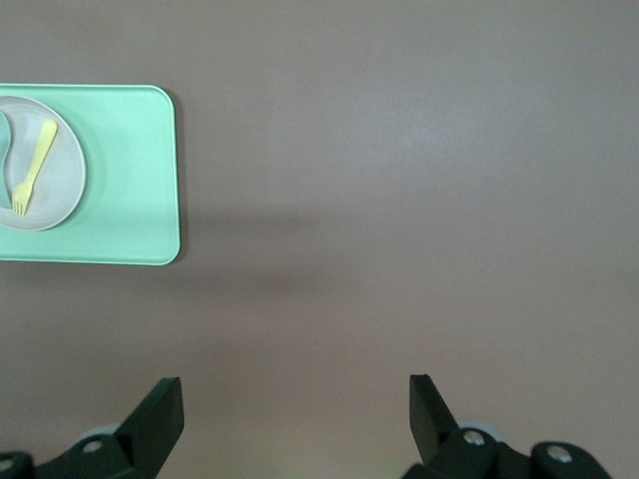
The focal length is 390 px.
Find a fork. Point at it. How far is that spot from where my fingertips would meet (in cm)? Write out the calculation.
Where the fingertips would meet: pixel (296, 381), depth ~ 16.4 cm
Fork: pixel (21, 197), depth ~ 58.7 cm
Ahead = object depth - fingertip depth = 58.7 - 16.4 = 42.3 cm
Right of the fingertips ~ -45.1 cm
Down from the fingertips ~ -12.7 cm
Distance = sqrt(ahead**2 + right**2 + down**2) = sqrt(42.3**2 + (-45.1)**2 + (-12.7)**2) = 63.1 cm
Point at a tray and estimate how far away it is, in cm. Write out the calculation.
Position in the image: (125, 219)
Opposite edges: (89, 85), (89, 261)
Size in pixels = 261 - 85 = 176 px
Physical size ~ 26.8 cm
Depth = focal length * physical size / size in pixels = 390 * 26.8 / 176 = 59.4 cm
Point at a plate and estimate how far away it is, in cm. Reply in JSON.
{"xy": [58, 187], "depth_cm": 58.8}
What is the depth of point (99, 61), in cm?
55.8
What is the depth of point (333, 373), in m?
0.63
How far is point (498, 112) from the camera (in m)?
0.54
